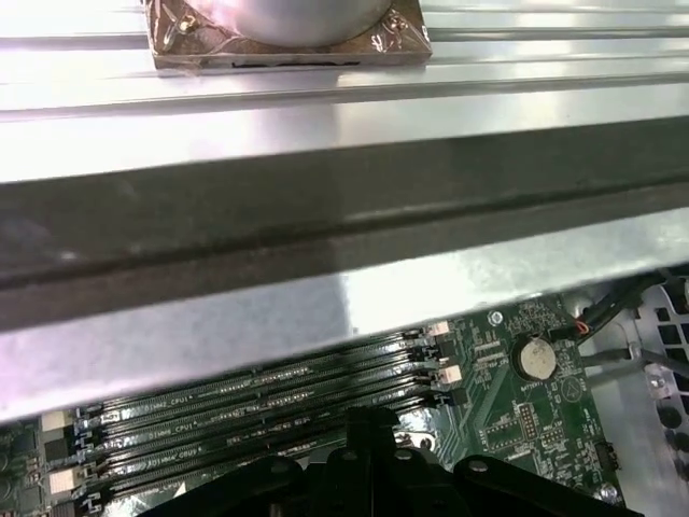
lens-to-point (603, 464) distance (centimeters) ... 20.8
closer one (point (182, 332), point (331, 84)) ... point (182, 332)
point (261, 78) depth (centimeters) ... 23.5
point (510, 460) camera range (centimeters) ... 19.9
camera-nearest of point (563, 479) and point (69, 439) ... point (69, 439)
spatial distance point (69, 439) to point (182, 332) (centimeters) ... 14.5
